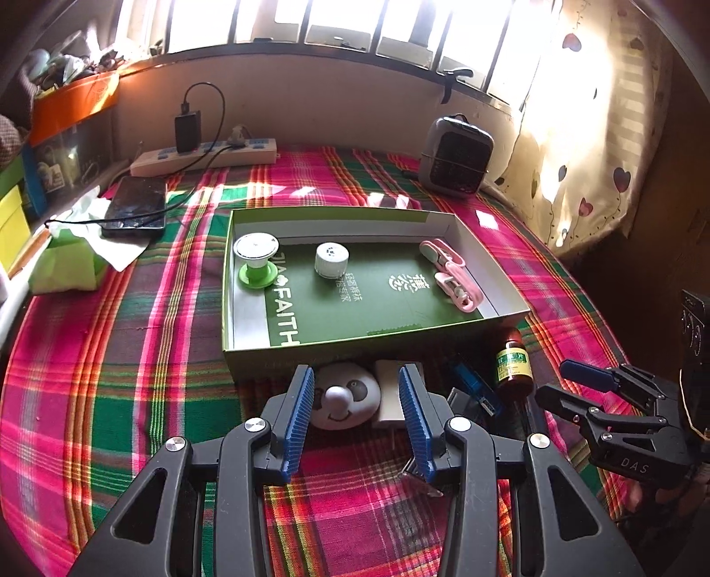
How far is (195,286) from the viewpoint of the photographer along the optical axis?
0.650ft

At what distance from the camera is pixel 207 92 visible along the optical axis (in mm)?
351

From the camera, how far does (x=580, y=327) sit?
0.271m

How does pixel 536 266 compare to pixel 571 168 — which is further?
pixel 571 168

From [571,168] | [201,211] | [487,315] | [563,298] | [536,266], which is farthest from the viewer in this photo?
[571,168]

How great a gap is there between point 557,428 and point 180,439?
26.1cm

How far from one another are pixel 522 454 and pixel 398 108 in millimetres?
609

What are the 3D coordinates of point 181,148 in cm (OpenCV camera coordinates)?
(-28.3, -25.0, 32.9)

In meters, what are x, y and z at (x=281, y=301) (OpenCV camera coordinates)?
(-0.056, 0.000, 0.203)

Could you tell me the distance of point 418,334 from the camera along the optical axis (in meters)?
0.169

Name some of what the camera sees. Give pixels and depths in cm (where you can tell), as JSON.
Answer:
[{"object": "plain beige wall", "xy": [333, 111], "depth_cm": 45.0}, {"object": "small grey heater", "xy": [457, 155], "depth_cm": 37.5}, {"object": "orange box", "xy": [71, 104]}, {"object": "barred window", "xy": [310, 22]}, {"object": "plaid cloth", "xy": [111, 377]}, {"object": "white power strip", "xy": [223, 157], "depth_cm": 35.1}]

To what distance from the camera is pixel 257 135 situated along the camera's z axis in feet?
1.473

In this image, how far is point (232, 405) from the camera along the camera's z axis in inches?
5.70

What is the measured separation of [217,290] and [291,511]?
168 mm

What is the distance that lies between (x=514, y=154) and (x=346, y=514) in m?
0.733

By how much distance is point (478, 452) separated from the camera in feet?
0.207

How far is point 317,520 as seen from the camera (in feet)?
0.362

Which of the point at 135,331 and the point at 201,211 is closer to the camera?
the point at 135,331
